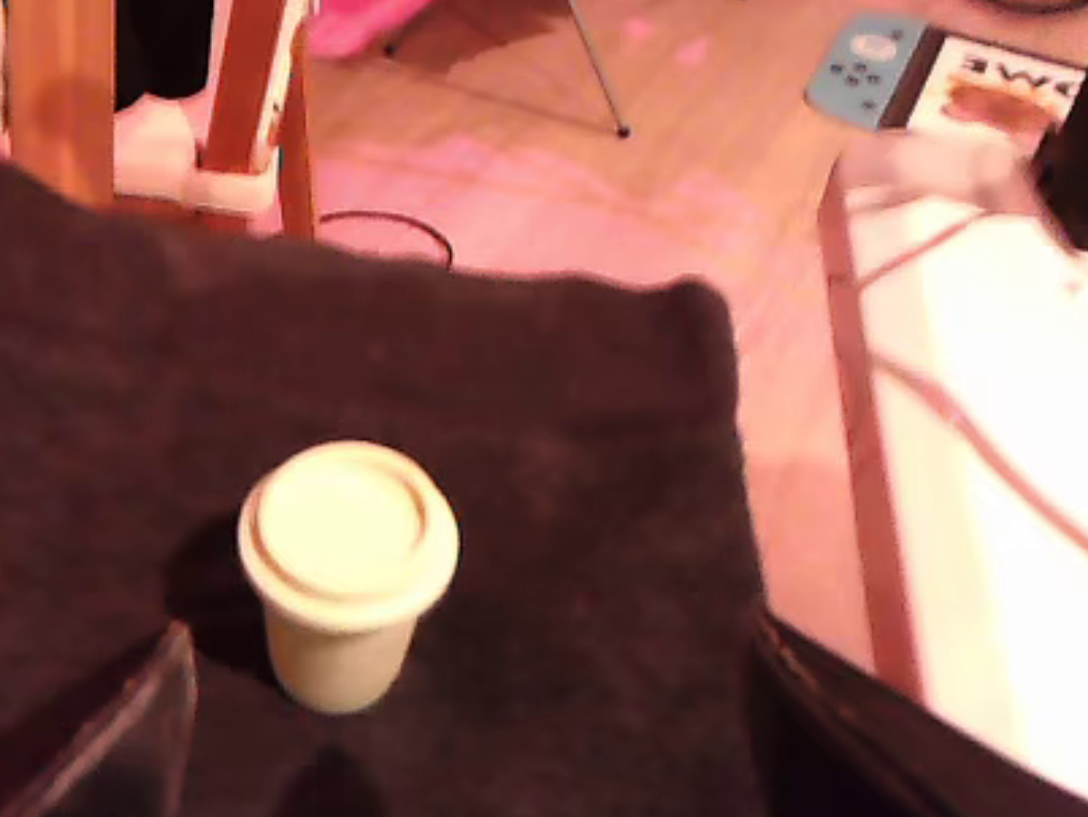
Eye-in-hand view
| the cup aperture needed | 3.3 cm. |
